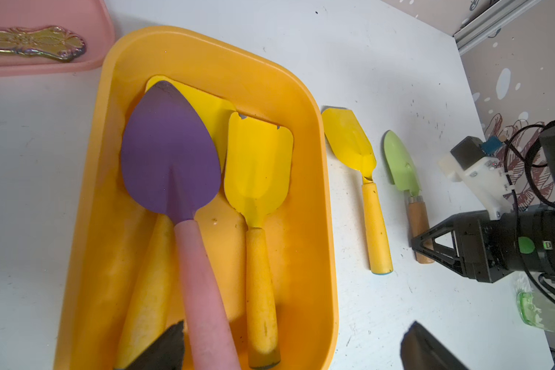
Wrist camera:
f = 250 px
Query: When passing the yellow shovel at (260, 144) over to the purple shovel at (172, 174), does the object travel rightward in the photo?
Result: no
Query: Which edge of the image, left or right, should be trimmed inward to remove the yellow shovel at (260, 144) while keeping the purple shovel at (172, 174)?
Result: right
